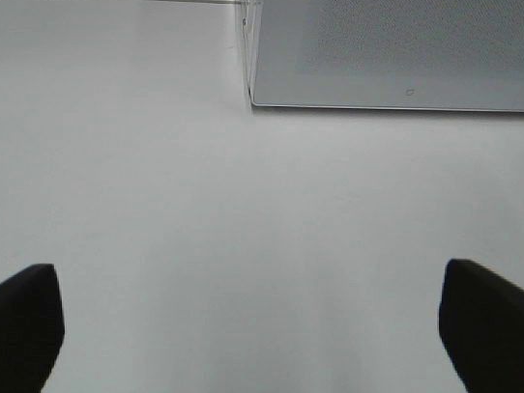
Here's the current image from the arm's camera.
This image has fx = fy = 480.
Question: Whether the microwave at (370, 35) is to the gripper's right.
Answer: yes

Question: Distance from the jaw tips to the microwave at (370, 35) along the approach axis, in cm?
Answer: around 38.3 cm

